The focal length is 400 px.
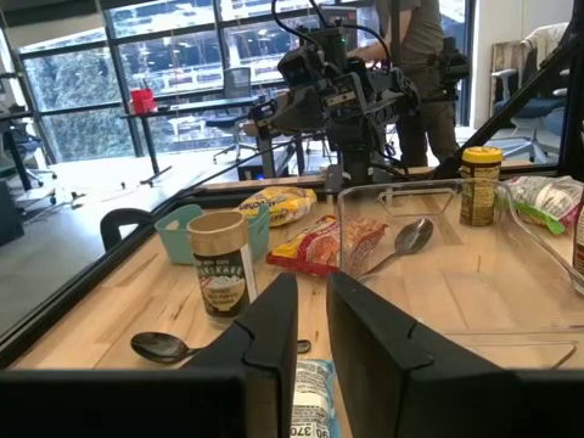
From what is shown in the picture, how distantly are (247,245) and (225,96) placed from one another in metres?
4.159

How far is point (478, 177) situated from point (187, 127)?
4.253m

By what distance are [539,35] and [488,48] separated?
1.740 ft

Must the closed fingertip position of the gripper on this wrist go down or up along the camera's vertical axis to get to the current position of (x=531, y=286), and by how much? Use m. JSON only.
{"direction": "down", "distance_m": 0.052}

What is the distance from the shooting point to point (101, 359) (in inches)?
15.11

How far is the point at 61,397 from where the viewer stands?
0.034 metres

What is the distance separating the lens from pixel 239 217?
40.4 centimetres

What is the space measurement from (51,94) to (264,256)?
4.923m

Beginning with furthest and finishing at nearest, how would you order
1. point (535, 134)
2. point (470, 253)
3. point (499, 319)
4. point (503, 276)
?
point (535, 134), point (470, 253), point (503, 276), point (499, 319)

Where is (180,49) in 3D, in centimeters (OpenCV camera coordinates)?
(-119.0, -181.0, 417.1)

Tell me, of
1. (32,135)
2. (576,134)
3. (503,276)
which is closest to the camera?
(503,276)

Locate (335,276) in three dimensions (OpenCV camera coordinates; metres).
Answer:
(0.011, 0.015, 0.104)

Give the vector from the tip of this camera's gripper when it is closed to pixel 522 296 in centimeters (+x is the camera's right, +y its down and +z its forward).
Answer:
(23.1, 6.0, 30.1)

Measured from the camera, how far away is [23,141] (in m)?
4.213

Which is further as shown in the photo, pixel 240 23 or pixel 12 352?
pixel 240 23

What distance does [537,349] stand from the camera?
1.111 feet

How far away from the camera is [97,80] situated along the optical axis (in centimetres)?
432.4

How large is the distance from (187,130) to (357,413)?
4.642 meters

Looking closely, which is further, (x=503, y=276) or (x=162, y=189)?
(x=162, y=189)

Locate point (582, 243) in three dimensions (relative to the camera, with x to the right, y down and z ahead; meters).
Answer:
(0.290, 0.025, 0.400)

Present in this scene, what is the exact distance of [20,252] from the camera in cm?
309.4

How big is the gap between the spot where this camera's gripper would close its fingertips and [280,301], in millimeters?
27

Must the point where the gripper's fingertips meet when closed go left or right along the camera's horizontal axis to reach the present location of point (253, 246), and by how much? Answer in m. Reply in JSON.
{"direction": "left", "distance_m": 0.058}

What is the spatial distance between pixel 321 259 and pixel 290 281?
0.370 m

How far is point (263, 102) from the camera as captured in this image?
61.3 cm

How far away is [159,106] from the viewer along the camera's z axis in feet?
14.334

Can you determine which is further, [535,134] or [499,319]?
[535,134]
